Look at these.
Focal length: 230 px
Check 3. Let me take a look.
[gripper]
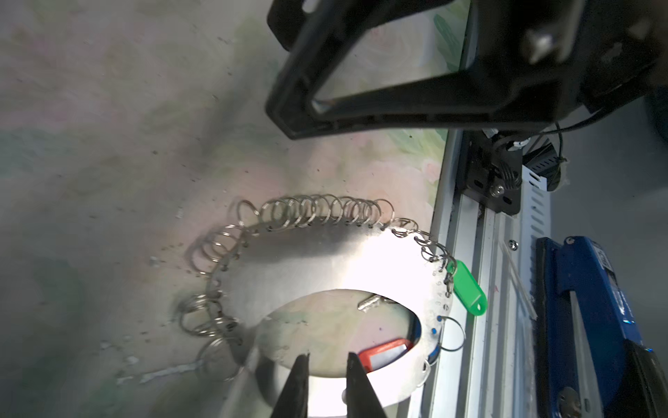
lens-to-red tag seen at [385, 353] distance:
17 centimeters
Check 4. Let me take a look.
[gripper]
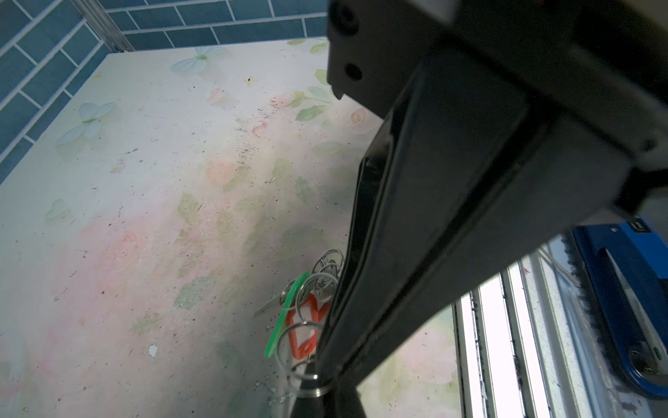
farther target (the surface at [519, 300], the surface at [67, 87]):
the surface at [67, 87]
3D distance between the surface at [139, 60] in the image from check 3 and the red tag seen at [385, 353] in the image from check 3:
27 centimeters
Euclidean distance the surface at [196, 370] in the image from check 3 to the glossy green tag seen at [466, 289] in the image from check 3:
21 centimeters
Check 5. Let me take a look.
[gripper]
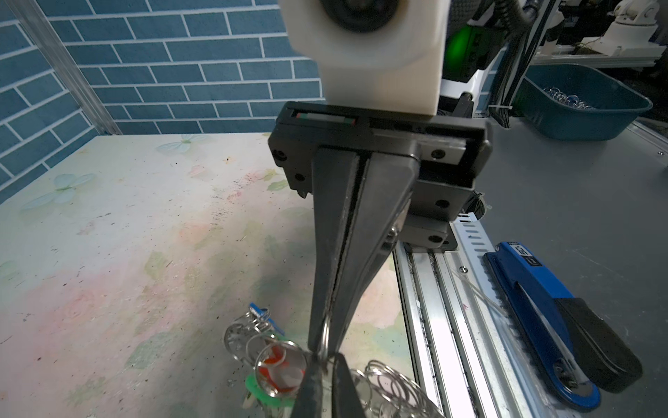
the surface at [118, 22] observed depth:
50 centimeters
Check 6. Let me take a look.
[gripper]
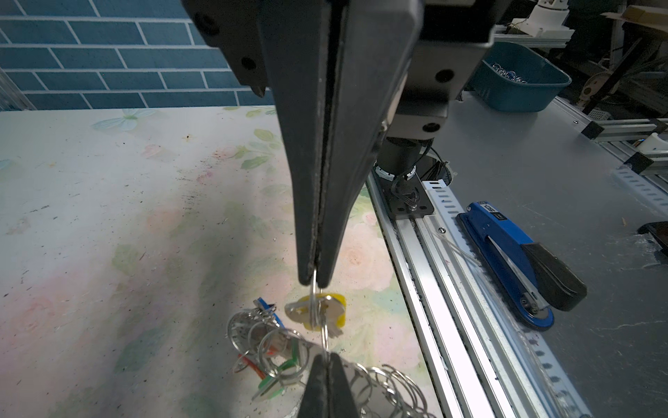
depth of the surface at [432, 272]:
30 centimeters
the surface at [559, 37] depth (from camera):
86 centimeters
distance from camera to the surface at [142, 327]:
25 centimeters
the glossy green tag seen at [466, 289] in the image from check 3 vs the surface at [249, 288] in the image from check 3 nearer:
the surface at [249, 288] in the image from check 3
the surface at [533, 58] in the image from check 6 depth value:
60 centimeters
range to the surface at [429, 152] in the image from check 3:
23 centimeters
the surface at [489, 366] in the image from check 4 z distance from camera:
21 centimeters
